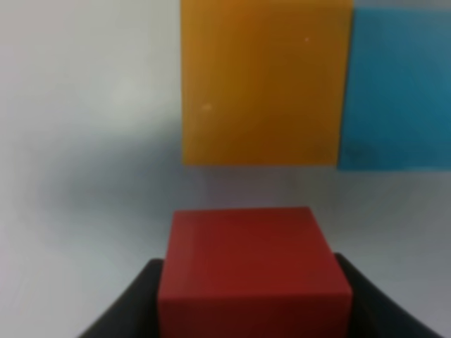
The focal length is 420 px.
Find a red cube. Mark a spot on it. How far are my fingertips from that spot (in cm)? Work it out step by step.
Where the fingertips would meet: at (240, 280), depth ≈ 12.0 cm
Red cube: at (254, 270), depth ≈ 10.1 cm
Forward = object depth - fingertip depth = 10.1 - 12.0 = -1.9 cm
Right of the fingertips ≈ 0.2 cm
Down from the fingertips ≈ -0.7 cm
Straight-line distance = √(forward² + right² + down²) = √((-1.9)² + 0.2² + (-0.7)²) = 2.0 cm
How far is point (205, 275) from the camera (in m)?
0.099
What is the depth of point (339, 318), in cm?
9.7
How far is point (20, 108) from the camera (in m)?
0.140
